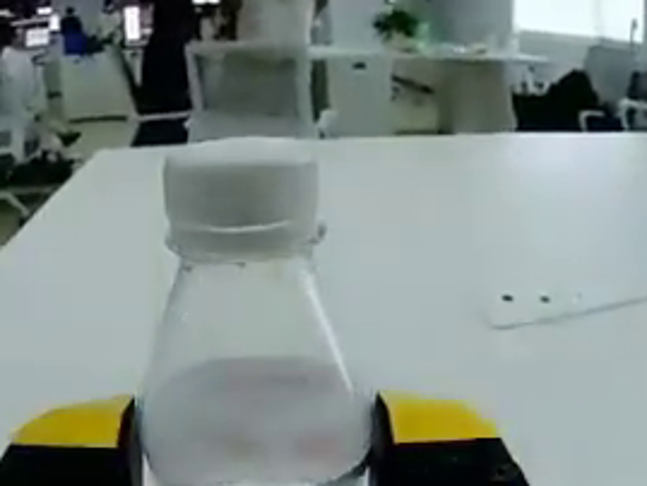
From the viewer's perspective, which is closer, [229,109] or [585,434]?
[585,434]

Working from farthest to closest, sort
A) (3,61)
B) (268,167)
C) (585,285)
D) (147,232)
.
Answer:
(3,61) > (147,232) > (585,285) > (268,167)

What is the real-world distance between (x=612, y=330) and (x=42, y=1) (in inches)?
136.51

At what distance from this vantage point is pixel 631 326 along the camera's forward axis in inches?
14.28

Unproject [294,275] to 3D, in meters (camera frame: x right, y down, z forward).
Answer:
(-0.006, 0.006, 0.100)

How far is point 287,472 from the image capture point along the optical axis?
0.097 meters

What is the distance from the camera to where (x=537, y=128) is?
2444mm

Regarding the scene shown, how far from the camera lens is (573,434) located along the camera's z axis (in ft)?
0.878

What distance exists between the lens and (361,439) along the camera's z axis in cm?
10.3

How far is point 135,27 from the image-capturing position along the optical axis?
2840 millimetres

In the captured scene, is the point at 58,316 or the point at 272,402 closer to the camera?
the point at 272,402

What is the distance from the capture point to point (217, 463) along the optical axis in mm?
96

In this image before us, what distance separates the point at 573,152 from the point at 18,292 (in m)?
0.886

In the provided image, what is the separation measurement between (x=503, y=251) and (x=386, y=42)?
10.638 ft

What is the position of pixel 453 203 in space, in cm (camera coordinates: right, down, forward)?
(16.1, -4.6, 61.3)

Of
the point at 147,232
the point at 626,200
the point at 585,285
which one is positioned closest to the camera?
the point at 585,285

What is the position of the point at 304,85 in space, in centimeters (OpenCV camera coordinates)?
(-6.1, -56.3, 176.9)

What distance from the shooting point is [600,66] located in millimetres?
2520

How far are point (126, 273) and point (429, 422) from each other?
1.314 feet

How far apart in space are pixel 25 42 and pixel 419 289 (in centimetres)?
332.8

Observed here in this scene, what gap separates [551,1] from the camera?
11.664ft

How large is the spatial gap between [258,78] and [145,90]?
754mm

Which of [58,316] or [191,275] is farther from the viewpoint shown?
[58,316]
